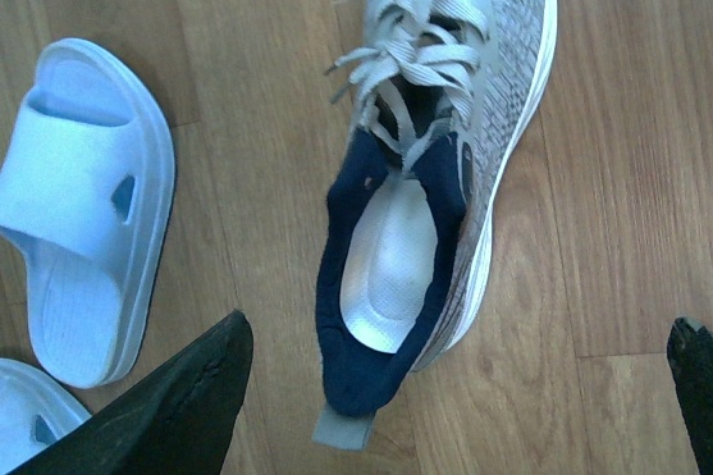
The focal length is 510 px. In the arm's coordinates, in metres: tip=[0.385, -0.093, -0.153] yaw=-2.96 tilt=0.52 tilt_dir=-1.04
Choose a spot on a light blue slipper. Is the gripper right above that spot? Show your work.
Light blue slipper: pixel (82, 217)
Where the gripper would land: (485, 252)
Error right in the image ≈ -0.239 m
Error up in the image ≈ 0.013 m
Image right, in the arm's axes = (cos(yaw), sin(yaw)) = (cos(-2.96), sin(-2.96)) = (-0.984, -0.181)
Image up, in the arm's axes = (-sin(yaw), cos(yaw)) = (0.181, -0.984)
Move = error right * image right + error up * image up = -0.239 * (-0.984, -0.181) + 0.013 * (0.181, -0.984) = (0.238, 0.030) m
Target = tip + move = (0.385, -0.093) + (0.238, 0.030) = (0.623, -0.063) m
Distance to move = sqrt(0.238^2 + 0.030^2) = 0.240 m
Lined up (within 0.02 m)? 0.240 >= 0.02, so no
